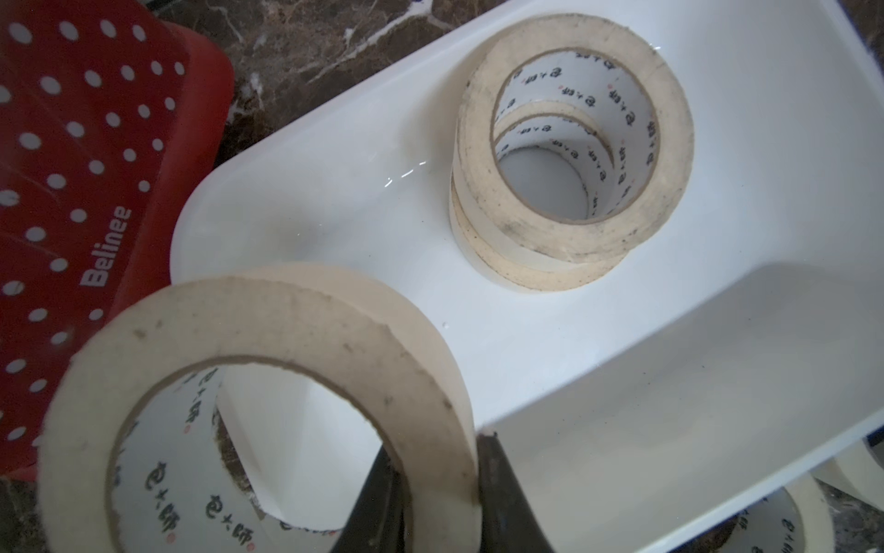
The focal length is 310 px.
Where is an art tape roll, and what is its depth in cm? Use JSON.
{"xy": [572, 89], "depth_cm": 16.9}
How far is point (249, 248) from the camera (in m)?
0.18
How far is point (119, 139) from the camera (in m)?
0.16
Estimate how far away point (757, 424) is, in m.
0.16
